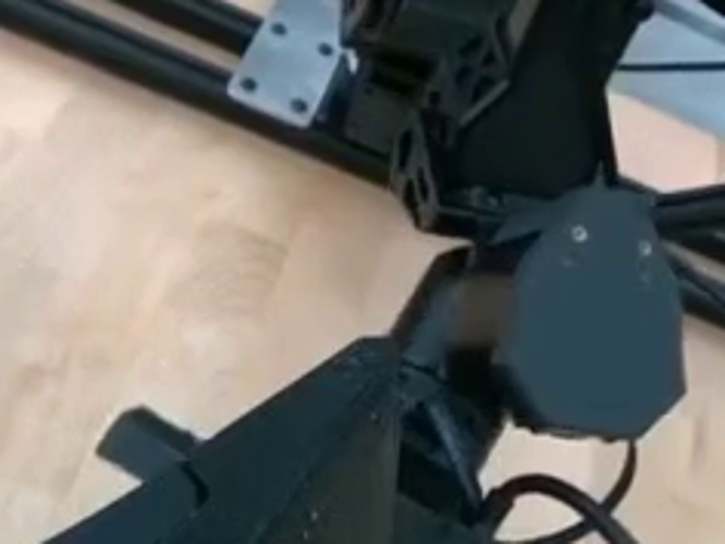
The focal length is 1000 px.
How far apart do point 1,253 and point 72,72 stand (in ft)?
0.412

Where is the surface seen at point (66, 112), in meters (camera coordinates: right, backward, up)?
(-0.156, -0.549, 0.086)

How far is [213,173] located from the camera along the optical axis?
1.825 ft

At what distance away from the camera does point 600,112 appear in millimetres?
353

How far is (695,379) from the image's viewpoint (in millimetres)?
576

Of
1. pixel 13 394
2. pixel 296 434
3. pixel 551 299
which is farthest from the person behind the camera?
pixel 13 394

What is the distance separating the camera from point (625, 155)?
0.659 m

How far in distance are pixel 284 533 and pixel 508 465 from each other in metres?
0.450

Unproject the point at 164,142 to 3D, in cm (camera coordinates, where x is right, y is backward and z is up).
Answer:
(-10.6, -55.7, 7.1)

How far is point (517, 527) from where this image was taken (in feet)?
1.605

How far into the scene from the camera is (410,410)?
33.6 cm

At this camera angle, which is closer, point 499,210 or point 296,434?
point 296,434

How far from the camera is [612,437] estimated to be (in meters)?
0.291

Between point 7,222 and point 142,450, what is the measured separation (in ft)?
0.660

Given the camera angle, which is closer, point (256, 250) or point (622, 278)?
point (622, 278)

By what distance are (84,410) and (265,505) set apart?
408mm

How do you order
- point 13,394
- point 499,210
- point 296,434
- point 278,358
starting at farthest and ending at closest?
point 278,358, point 13,394, point 499,210, point 296,434

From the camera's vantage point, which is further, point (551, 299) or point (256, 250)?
point (256, 250)

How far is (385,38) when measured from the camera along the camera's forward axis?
1.658 feet

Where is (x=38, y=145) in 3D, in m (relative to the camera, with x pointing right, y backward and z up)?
(-0.164, -0.532, 0.066)

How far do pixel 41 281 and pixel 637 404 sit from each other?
304mm

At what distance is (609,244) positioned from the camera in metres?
0.301

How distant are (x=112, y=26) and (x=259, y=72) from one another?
8.5 cm
